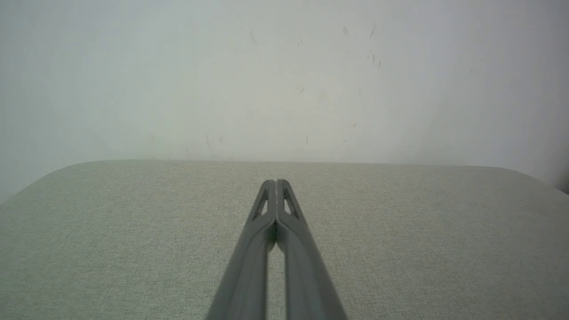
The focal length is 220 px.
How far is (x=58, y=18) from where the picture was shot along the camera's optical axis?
42.3 centimetres

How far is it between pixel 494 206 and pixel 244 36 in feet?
1.872

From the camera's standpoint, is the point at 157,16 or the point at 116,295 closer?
the point at 116,295

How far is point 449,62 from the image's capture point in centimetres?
52.5

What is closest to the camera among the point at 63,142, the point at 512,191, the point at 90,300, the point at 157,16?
the point at 90,300

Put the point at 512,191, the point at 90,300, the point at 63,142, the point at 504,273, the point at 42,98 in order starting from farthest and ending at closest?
the point at 63,142 → the point at 42,98 → the point at 512,191 → the point at 504,273 → the point at 90,300

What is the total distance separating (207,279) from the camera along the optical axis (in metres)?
0.207

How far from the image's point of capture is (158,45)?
1.529 feet

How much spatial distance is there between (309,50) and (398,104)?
0.276 meters

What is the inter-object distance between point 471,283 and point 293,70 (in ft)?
1.615

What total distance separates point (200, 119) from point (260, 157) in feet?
0.611

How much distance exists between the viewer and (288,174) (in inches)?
15.69

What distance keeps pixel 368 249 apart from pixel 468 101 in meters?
0.596

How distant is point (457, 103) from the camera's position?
0.577 metres

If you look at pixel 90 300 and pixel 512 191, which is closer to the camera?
pixel 90 300

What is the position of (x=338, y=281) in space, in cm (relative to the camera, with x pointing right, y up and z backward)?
(5.4, -11.0, -21.2)

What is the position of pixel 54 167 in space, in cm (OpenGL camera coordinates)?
(-65.7, 0.6, -59.3)

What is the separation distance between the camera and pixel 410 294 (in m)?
0.204

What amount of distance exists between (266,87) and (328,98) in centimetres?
15.7

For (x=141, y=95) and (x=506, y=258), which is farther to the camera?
(x=141, y=95)

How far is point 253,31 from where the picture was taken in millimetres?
467

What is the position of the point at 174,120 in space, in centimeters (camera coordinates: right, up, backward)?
(-27.7, 12.6, -54.9)

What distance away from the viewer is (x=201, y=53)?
48.0 cm
